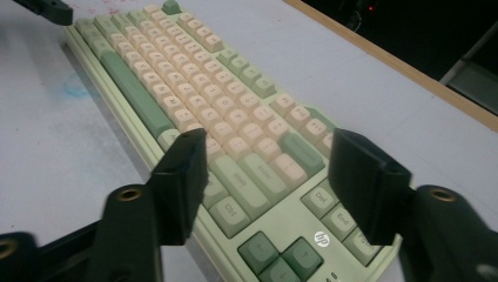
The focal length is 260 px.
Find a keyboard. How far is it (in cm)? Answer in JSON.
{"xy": [277, 233], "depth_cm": 16.3}
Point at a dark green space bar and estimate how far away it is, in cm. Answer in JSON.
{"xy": [157, 123], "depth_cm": 19.7}
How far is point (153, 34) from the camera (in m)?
0.277
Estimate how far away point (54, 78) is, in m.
0.249
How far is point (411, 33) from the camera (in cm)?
151.4
